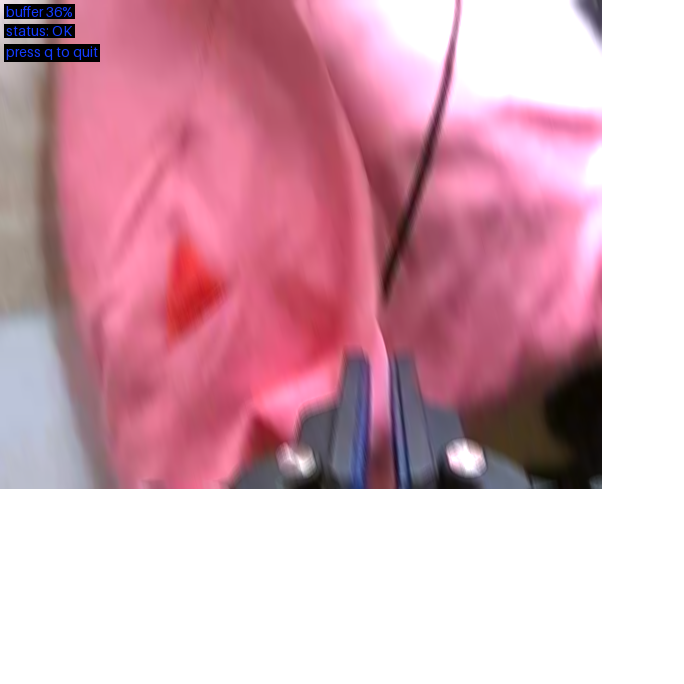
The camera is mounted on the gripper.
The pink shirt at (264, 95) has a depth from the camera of 7.6in.
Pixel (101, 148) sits 7.0in from the camera.
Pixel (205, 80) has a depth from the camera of 7.6in.
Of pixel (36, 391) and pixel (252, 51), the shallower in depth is pixel (36, 391).
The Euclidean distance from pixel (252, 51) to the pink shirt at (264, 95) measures 0.9in.
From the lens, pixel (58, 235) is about 6.8in away.
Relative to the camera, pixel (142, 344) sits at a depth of 6.2in.
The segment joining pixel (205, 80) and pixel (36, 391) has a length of 5.7in.
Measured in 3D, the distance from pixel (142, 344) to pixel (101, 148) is 3.2in.
